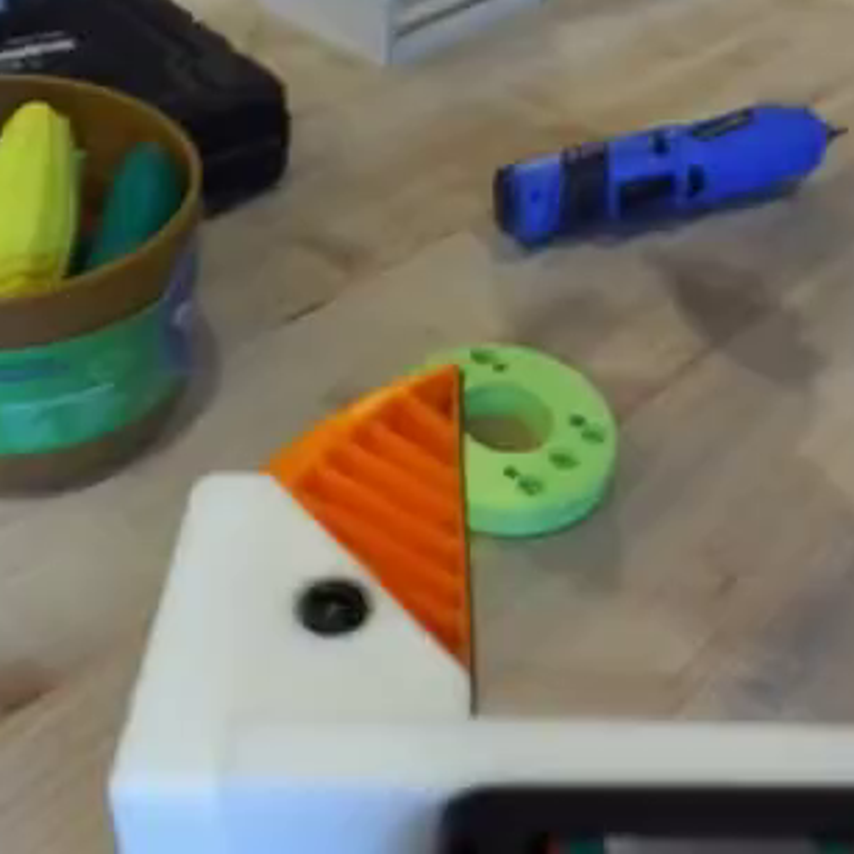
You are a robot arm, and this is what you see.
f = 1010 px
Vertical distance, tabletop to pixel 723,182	2 cm.
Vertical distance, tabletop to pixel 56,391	6 cm.
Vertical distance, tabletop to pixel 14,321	9 cm.
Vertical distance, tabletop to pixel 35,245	8 cm.
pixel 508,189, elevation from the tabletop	3 cm.
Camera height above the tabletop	29 cm.
